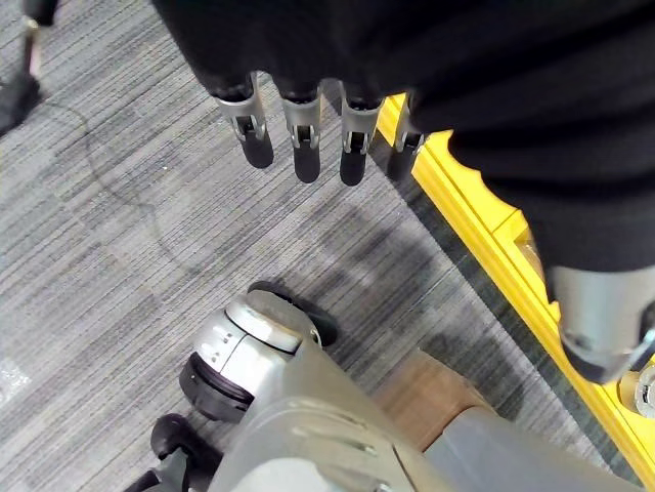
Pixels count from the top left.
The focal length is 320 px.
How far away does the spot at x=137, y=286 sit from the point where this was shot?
54.6 centimeters.
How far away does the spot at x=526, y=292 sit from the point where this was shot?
44.1 centimeters.
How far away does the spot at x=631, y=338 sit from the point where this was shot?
6.9 centimeters.
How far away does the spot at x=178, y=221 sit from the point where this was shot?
55.8 centimeters.
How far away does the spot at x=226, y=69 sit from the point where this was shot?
7.2 centimeters.
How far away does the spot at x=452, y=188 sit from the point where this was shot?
42.2 centimeters.
